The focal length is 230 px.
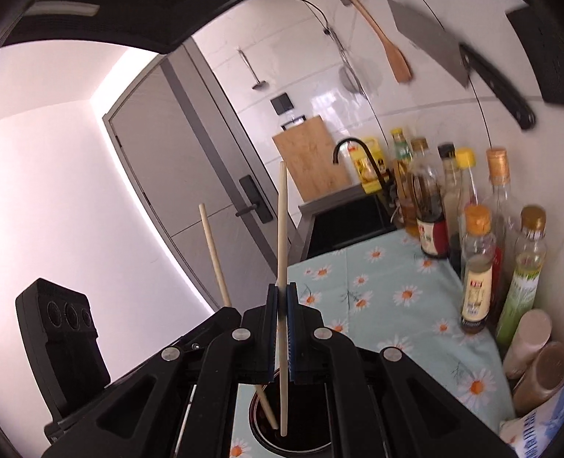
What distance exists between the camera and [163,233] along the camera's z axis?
57.36 inches

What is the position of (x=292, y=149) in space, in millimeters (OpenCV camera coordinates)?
(48, -376, 1022)

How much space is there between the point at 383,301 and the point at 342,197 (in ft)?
2.369

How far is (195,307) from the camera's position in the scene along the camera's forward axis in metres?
1.588

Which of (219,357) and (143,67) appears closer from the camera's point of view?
(219,357)

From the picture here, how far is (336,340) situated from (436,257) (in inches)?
18.42

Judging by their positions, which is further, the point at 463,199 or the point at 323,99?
the point at 323,99

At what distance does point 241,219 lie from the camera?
4.238ft

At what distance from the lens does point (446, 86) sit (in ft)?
0.777

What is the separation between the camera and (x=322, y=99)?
0.904 metres

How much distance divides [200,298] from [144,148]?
3.940 ft

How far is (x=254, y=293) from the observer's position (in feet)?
4.992

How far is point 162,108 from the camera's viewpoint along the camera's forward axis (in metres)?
1.076

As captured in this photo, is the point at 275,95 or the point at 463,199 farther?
the point at 275,95

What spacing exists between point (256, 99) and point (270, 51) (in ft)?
0.877

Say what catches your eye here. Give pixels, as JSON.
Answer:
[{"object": "plain white side wall", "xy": [43, 182]}]

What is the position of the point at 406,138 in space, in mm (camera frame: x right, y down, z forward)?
(393, -289, 592)

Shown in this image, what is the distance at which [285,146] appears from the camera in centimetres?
102.4
